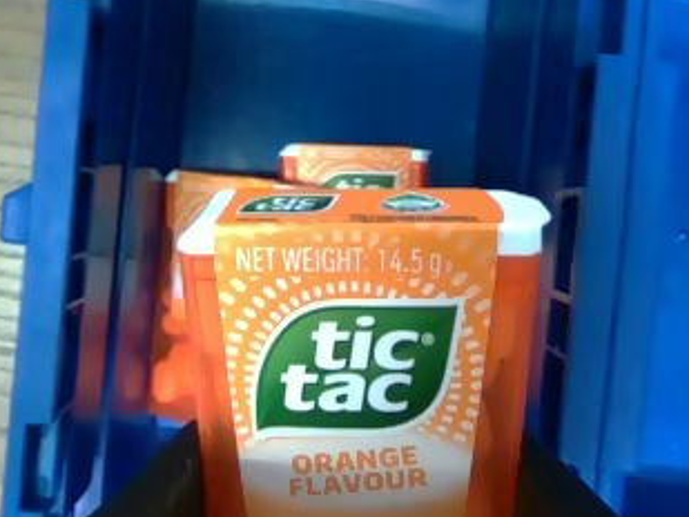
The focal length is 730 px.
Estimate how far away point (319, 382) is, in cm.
7.6
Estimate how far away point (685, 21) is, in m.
0.204
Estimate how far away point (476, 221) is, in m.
0.074
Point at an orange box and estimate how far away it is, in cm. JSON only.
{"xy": [364, 290], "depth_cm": 7.4}
